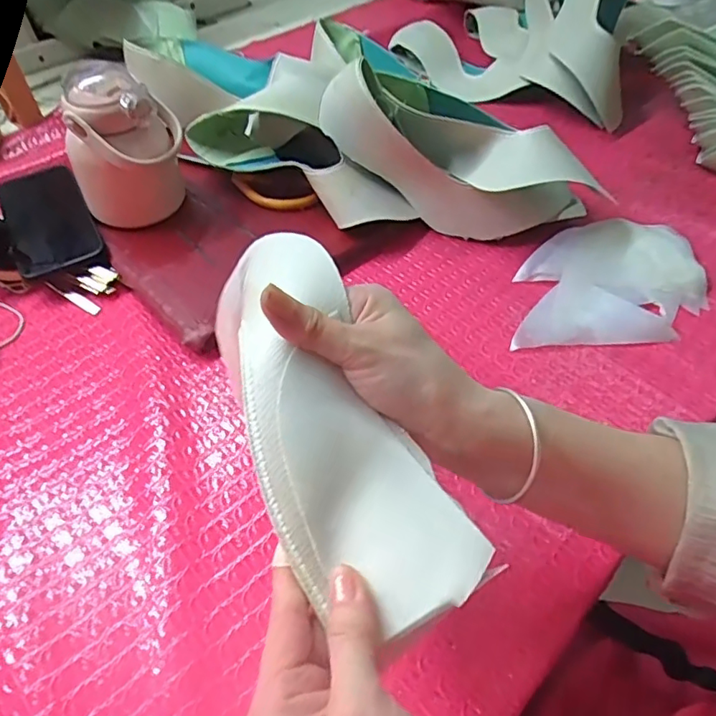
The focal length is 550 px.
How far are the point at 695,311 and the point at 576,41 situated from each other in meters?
0.378

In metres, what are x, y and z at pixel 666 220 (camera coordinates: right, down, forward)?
(0.321, -0.143, 0.571)

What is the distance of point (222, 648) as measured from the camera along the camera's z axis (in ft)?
1.049

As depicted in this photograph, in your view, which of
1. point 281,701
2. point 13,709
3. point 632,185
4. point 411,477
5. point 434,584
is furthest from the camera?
point 632,185

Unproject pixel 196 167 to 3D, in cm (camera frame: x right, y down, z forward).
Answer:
(-18.1, -21.3, 61.3)

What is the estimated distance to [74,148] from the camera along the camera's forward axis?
49.5cm

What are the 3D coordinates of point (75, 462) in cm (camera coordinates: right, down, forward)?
(-20.8, 7.7, 40.4)

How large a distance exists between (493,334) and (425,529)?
0.276 meters

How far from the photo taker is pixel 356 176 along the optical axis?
0.553 m

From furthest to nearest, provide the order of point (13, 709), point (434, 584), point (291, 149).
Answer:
point (291, 149)
point (13, 709)
point (434, 584)

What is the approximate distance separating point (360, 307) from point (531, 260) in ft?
1.023

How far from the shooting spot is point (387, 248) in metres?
0.557

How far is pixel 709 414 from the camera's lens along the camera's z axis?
43.0 cm

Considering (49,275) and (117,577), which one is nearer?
(117,577)

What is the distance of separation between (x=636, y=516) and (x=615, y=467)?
0.098 ft

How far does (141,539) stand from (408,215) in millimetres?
391

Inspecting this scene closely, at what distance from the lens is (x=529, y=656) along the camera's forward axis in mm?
314

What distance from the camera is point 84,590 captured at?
344 millimetres

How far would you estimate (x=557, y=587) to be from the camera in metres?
0.338

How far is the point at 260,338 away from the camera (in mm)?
254

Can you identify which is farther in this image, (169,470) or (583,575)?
(169,470)

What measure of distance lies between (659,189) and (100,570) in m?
0.660

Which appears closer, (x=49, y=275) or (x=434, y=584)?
(x=434, y=584)
